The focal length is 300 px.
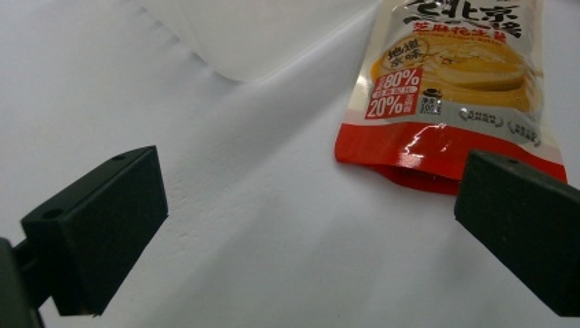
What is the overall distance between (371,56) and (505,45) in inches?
2.56

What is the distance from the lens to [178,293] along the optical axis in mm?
120

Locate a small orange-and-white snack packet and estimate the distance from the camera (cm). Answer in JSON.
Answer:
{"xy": [452, 88], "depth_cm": 13.4}

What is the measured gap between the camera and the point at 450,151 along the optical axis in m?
0.120

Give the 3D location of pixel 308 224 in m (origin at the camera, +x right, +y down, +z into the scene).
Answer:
(0.008, 0.026, 0.129)

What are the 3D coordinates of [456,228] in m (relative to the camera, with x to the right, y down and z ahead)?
(0.069, 0.027, 0.123)

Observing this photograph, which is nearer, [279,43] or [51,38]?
[279,43]

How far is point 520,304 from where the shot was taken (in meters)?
0.107

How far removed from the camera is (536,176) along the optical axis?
0.068 metres

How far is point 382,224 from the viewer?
12.6 cm

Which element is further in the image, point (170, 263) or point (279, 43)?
point (279, 43)

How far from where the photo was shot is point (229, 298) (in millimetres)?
117

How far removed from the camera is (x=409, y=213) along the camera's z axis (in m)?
0.127

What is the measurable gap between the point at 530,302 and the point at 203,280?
0.124 metres

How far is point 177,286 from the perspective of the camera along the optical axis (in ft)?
0.397

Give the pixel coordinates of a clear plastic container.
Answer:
(274, 26)

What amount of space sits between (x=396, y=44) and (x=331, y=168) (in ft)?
0.265

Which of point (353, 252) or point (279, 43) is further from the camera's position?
point (279, 43)

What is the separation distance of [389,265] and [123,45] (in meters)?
0.214
